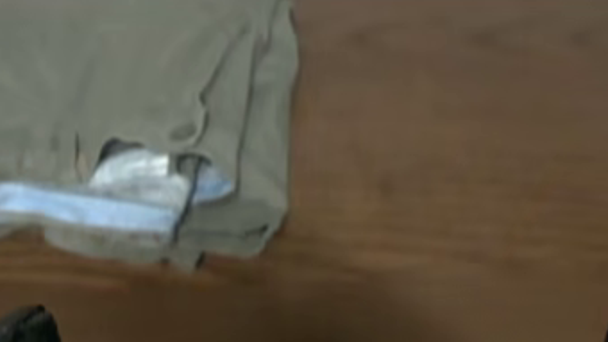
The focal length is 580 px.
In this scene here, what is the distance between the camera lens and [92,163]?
362 mm

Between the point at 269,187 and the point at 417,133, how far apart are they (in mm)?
125

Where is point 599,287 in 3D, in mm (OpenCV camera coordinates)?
(175, 69, 338)

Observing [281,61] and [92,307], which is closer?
[92,307]

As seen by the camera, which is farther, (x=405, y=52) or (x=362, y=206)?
(x=405, y=52)

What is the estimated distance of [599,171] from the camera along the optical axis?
0.403 metres

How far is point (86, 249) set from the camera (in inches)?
13.70

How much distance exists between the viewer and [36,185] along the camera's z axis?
34.1 cm

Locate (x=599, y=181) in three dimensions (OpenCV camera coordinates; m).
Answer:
(0.207, 0.008, 0.396)

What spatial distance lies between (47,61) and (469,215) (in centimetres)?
31.3

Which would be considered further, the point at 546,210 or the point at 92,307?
the point at 546,210

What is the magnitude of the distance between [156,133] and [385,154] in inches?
6.26

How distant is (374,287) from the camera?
0.343 m

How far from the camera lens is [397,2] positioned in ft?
1.834

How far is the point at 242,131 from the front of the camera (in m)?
0.389

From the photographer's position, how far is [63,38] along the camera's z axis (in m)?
0.437

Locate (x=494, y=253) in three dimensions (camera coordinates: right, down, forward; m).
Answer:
(0.118, 0.050, 0.357)

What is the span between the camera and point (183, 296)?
0.341 metres

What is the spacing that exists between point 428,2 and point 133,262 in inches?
14.74

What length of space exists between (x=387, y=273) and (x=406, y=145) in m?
0.111

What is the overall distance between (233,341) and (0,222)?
0.163 meters

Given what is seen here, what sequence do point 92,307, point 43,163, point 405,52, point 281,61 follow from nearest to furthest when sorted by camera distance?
point 92,307 → point 43,163 → point 281,61 → point 405,52

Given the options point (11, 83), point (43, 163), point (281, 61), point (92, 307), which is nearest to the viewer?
point (92, 307)
